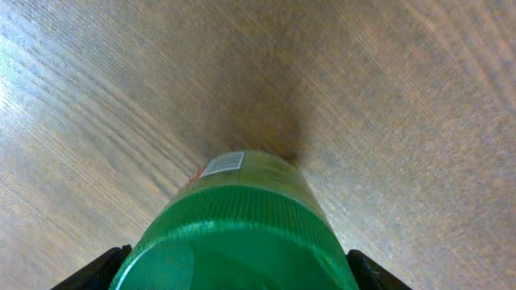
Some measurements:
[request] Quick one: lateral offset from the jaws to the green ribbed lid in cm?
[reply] Looks like 0.2 cm right.
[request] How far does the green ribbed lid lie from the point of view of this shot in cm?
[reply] It's roughly 8.6 cm from the lens.
